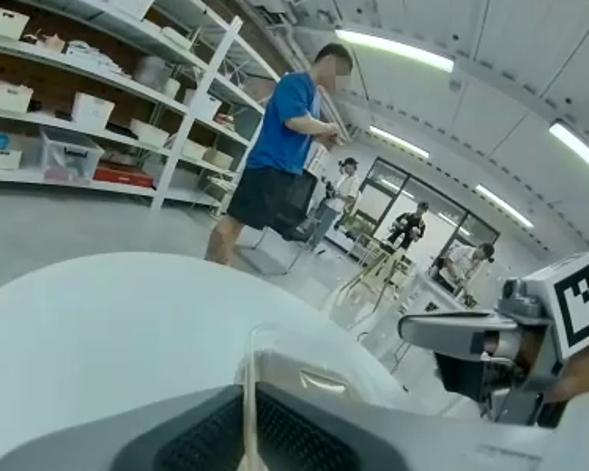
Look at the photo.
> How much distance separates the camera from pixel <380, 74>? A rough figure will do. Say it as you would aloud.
three hundred thirty-nine centimetres
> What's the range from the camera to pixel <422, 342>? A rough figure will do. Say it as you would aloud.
eighteen centimetres
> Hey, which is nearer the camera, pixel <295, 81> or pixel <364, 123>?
pixel <295, 81>
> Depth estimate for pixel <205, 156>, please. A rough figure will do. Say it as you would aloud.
two hundred fifty-six centimetres
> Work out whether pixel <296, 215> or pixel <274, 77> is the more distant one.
pixel <274, 77>
